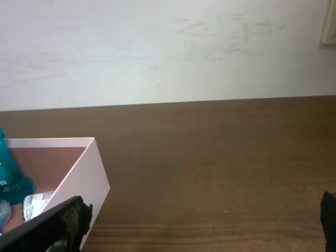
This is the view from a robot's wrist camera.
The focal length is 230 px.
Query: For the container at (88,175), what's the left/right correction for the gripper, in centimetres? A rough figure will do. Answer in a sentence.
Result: The lateral move that lines the hand up with the container at (88,175) is 13 centimetres to the left.
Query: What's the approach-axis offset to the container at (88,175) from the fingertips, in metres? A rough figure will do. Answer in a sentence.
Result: The along-axis distance from the fingertips to the container at (88,175) works out to 0.16 metres.
